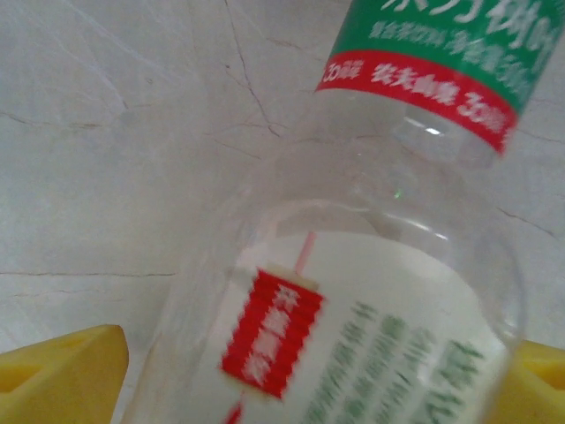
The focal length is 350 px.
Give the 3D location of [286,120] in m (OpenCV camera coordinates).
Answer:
(0.003, -0.028, 0.106)

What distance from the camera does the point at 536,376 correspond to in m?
0.06

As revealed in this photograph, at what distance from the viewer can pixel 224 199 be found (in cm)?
10.9

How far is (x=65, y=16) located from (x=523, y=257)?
0.16 metres

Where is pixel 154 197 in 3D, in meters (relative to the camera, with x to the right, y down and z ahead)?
(-0.039, -0.005, 0.110)

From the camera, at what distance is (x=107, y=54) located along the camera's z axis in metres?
0.11

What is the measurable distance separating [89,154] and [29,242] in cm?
3.6

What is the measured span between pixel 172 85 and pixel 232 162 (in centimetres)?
3.0

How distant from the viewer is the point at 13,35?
0.354 feet

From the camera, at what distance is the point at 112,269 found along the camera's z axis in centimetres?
11.3

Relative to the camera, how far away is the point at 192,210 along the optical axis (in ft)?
0.36

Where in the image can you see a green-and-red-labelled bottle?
(441, 62)

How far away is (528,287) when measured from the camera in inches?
4.20

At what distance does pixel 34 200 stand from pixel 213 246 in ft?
0.20

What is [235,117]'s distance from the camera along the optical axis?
0.11 m
